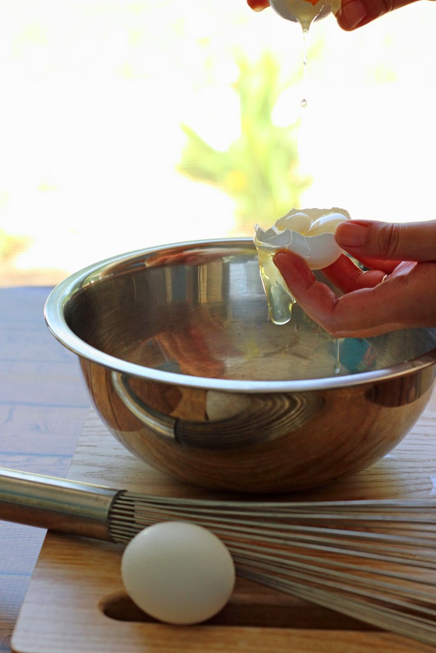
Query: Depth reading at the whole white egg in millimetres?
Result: 455 mm.
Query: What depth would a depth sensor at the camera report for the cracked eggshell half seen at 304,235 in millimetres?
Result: 585 mm.
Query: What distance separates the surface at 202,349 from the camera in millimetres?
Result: 668 mm.
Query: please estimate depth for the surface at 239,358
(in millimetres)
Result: 668 mm.
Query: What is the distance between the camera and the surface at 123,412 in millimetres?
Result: 518 mm.
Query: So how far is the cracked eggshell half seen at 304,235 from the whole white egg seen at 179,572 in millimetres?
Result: 207 mm.
